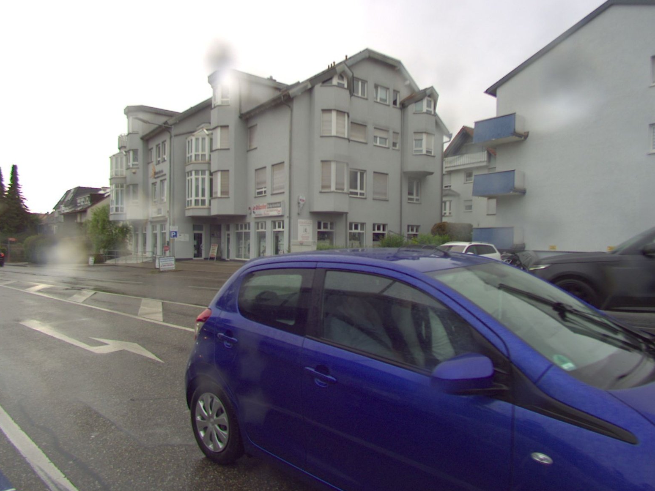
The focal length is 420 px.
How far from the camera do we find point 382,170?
2765 cm

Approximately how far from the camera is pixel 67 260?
38488 millimetres

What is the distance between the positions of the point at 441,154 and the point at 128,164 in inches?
986

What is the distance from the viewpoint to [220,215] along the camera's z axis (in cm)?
2667

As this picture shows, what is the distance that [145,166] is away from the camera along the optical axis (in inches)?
1319

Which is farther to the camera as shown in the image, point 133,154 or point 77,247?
point 77,247

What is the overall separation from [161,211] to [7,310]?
21.5 metres

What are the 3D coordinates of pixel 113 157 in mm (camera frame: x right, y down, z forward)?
(-18143, -7257, 34908)

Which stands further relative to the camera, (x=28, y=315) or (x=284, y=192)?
(x=284, y=192)

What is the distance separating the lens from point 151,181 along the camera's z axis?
3286 centimetres

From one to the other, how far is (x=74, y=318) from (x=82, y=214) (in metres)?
57.7

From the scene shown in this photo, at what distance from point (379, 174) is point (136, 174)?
19.7m

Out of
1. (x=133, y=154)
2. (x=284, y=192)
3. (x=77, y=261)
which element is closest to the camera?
(x=284, y=192)

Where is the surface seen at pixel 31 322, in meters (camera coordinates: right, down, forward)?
(-5.82, 1.47, 8.01)

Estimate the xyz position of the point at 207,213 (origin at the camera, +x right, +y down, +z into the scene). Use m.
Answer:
(-8.11, -2.09, 28.14)

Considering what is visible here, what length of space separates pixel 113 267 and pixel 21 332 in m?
24.7

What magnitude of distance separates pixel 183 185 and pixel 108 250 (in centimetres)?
1681

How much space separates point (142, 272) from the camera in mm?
24330

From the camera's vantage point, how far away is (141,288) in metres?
15.3

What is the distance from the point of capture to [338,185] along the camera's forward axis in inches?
935

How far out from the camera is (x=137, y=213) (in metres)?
33.4

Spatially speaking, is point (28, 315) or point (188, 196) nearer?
point (28, 315)

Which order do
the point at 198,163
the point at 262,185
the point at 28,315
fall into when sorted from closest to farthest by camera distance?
the point at 28,315 < the point at 262,185 < the point at 198,163
